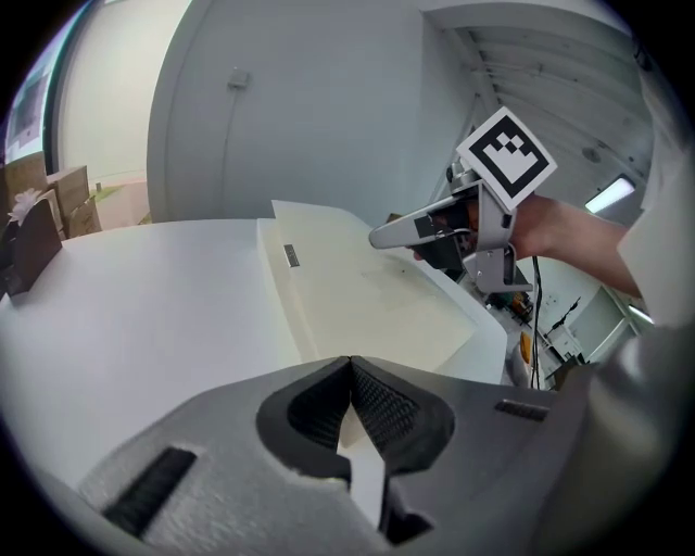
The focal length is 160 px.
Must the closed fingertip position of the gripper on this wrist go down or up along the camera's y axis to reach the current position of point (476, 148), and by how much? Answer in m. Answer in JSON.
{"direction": "up", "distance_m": 0.152}

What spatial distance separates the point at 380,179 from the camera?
114.6 cm

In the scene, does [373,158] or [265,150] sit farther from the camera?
[373,158]

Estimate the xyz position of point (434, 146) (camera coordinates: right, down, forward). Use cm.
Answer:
(80.5, -122.3, 118.3)

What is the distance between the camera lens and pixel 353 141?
0.85 m

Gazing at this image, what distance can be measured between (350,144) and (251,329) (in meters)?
1.12

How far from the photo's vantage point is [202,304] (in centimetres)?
16.8

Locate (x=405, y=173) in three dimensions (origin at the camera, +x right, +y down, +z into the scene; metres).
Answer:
(0.490, -0.893, 1.230)

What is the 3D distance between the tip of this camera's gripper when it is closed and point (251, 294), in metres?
0.18

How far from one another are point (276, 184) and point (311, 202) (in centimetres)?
24.9

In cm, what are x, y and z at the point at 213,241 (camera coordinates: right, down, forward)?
(-26.7, -7.0, 26.7)

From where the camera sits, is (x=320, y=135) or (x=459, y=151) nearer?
(x=459, y=151)

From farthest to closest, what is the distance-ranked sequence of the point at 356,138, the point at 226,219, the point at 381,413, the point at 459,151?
the point at 356,138, the point at 226,219, the point at 459,151, the point at 381,413

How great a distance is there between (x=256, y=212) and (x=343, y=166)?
606 mm

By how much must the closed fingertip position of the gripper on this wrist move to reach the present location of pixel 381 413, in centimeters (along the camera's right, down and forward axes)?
(0.9, 1.8, -4.0)

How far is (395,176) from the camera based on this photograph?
1.20 meters

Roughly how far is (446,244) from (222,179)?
38.15 inches

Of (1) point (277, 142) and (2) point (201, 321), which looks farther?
(1) point (277, 142)

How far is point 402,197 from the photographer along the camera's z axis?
139.7 cm

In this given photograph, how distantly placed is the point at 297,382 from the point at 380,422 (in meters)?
0.05

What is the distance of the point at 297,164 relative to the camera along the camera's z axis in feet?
2.57

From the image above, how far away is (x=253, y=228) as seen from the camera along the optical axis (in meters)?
0.35

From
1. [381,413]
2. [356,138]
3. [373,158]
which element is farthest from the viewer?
[373,158]

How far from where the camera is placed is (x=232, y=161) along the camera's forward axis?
59.7 cm

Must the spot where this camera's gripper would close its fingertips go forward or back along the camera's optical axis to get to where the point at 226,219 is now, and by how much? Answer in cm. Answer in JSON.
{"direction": "forward", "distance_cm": 23.5}

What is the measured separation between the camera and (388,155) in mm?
1037

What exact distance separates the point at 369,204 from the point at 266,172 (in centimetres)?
80.4
